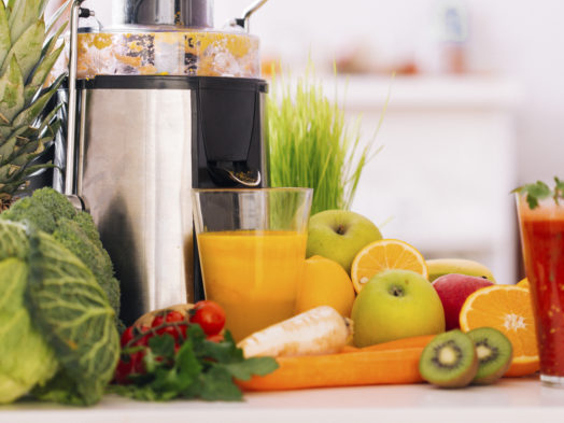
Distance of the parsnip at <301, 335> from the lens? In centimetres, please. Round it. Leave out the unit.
121
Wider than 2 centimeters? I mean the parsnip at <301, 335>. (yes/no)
Yes.
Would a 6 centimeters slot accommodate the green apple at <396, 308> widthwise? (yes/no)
No.
